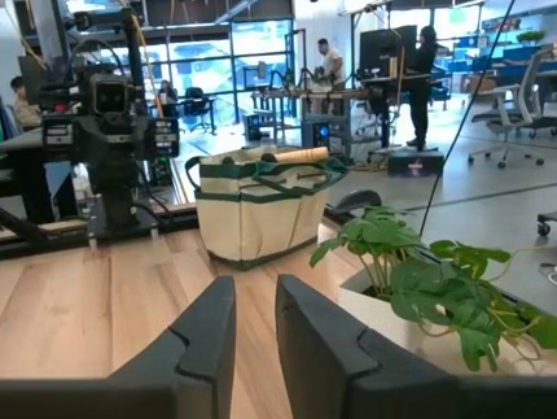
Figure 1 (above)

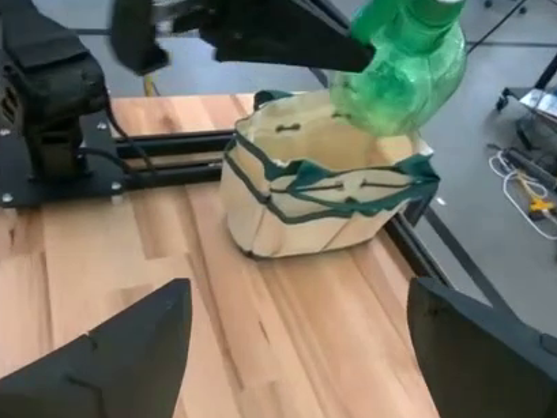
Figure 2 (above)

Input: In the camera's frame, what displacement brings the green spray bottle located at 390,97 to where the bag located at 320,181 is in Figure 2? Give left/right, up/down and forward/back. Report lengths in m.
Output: left by 0.028 meters, down by 0.043 meters, forward by 0.110 meters
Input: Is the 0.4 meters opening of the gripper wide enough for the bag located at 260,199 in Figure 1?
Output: yep
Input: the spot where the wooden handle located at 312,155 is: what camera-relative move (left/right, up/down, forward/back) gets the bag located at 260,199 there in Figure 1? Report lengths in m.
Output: right by 0.076 meters, up by 0.063 meters, forward by 0.041 meters
